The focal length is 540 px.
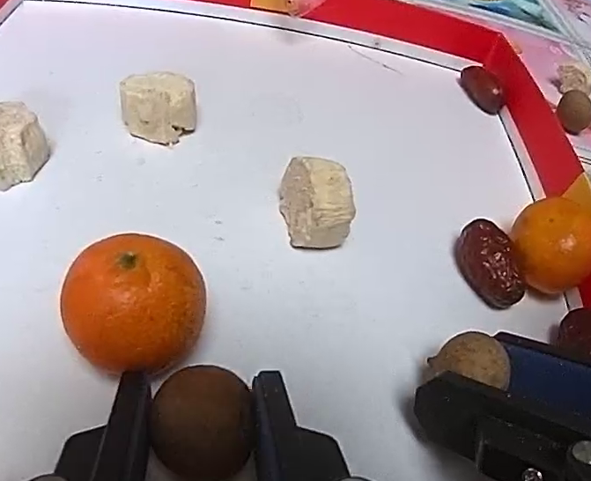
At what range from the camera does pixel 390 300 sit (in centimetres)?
16.2

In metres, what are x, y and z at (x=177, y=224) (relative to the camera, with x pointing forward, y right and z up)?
(0.163, -0.036, 0.005)

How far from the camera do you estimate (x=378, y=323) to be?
0.15 metres

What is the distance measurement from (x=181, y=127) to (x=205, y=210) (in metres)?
0.04

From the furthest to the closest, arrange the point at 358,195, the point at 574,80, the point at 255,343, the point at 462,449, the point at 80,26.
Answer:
the point at 574,80
the point at 80,26
the point at 358,195
the point at 255,343
the point at 462,449

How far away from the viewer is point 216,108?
0.21 meters

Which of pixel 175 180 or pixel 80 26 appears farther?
pixel 80 26

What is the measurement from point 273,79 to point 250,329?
0.13m

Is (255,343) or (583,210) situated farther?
(583,210)

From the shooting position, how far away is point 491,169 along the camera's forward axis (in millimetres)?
222

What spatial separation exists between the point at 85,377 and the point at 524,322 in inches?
5.35

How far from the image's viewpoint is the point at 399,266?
172mm

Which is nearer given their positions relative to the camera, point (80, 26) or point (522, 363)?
point (522, 363)

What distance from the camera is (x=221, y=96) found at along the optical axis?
21.3 cm

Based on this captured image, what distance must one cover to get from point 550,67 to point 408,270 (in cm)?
23.0

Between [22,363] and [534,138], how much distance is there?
0.723ft

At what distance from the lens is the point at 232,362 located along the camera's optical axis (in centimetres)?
13.7

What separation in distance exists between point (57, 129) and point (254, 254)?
0.09 meters

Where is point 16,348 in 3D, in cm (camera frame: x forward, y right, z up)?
(12.5, -7.2, -2.8)

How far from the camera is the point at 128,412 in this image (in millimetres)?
98

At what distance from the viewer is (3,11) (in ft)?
0.74

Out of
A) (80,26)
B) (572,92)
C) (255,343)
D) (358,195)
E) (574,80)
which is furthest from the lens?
(574,80)

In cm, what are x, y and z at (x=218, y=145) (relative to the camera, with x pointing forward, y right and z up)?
(19.1, -2.7, 3.4)
